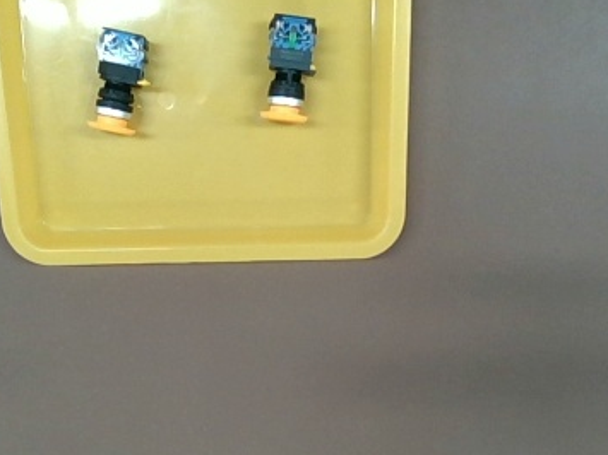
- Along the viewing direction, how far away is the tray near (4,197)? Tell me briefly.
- 53.5 cm, roughly.
